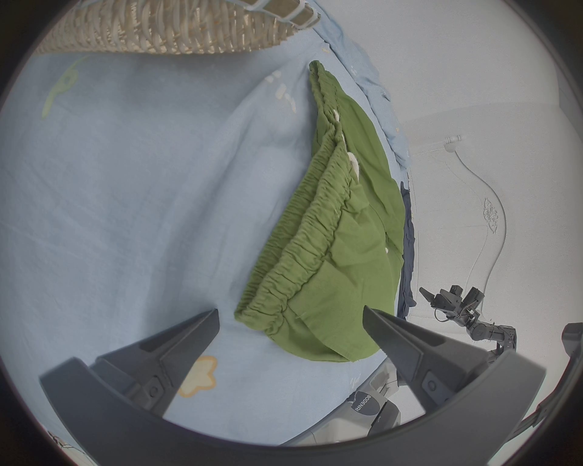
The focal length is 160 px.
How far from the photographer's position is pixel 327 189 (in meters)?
0.115

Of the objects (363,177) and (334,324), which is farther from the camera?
(363,177)

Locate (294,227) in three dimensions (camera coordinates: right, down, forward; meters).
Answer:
(0.002, -0.005, 0.117)

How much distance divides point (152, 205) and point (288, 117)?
144 millimetres

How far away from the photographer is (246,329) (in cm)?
9.6

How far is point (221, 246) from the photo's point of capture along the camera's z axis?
3.59 inches

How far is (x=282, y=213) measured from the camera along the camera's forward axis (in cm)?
12.9

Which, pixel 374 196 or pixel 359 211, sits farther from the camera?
pixel 374 196

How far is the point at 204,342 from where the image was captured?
67 mm

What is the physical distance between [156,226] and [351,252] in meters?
0.130

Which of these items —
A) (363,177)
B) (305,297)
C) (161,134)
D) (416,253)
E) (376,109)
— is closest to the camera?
(161,134)

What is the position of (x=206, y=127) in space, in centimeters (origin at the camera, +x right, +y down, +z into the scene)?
(-5.5, -6.9, 8.3)

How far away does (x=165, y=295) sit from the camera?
0.063 metres

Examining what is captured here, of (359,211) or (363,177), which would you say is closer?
(359,211)

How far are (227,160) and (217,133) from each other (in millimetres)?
20

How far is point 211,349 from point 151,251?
0.224 ft

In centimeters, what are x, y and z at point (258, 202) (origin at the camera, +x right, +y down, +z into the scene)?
(-2.4, -2.3, 11.2)

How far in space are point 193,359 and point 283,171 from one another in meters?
0.145

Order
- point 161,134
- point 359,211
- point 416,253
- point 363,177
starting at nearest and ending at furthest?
1. point 161,134
2. point 359,211
3. point 363,177
4. point 416,253

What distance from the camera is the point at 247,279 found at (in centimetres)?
10.2

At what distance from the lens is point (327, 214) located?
11.3cm

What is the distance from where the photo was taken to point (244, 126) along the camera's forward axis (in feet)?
0.333

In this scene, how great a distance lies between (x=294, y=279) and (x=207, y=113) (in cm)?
12.7
